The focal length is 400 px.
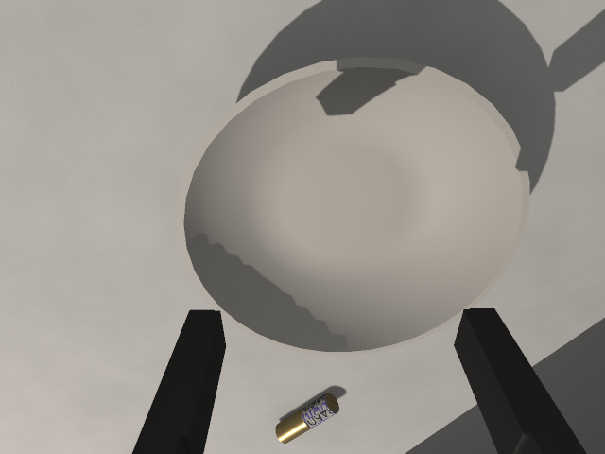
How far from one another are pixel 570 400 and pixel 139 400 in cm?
198.6

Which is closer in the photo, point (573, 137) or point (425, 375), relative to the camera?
point (573, 137)

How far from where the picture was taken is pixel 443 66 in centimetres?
16.0

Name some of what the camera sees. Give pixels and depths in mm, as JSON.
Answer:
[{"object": "battery", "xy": [307, 418], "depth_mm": 270}]

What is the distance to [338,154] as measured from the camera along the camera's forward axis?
0.175 metres

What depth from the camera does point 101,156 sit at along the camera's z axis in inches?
6.97

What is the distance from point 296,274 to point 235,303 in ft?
0.116

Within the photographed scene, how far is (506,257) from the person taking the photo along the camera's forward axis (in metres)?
0.171

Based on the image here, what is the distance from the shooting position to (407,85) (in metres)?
0.140

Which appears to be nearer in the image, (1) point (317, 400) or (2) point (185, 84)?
(2) point (185, 84)

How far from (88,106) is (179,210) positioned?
0.061 metres

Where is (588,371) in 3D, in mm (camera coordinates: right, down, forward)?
(1140, 575, 1580)

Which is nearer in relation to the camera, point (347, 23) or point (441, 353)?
point (347, 23)

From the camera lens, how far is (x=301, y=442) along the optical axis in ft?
1.010

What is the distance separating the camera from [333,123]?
16.6cm

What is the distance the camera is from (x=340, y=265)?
20.9cm

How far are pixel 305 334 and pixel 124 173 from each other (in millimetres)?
117

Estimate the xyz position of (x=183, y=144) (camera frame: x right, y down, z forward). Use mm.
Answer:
(-52, -36, 175)
